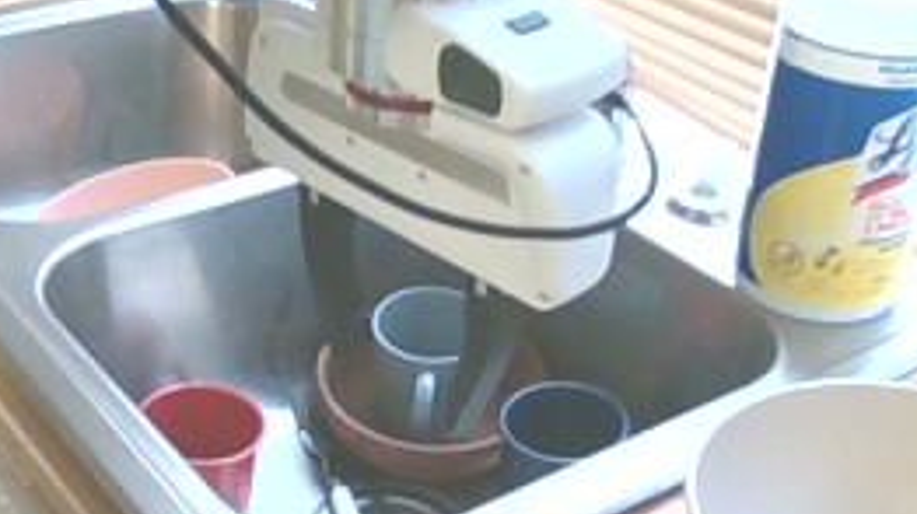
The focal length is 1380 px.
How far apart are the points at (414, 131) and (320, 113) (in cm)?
5.5
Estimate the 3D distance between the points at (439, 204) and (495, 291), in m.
0.044
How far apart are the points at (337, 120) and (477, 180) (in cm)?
8.1
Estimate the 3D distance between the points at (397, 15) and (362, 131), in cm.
8.0
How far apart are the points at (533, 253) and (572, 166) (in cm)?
4.5
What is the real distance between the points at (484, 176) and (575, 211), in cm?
4.8
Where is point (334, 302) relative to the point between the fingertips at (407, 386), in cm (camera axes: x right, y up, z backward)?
-3.6, 4.1, 0.3
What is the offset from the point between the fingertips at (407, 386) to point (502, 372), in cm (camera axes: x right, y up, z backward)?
4.0, 0.6, 4.7
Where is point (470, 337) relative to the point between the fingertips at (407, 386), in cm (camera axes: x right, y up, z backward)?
2.4, 2.1, 6.4
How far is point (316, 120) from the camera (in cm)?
61.5
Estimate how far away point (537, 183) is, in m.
0.532
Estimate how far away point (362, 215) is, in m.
0.658
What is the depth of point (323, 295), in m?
0.675
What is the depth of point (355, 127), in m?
0.600
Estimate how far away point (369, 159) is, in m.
0.600
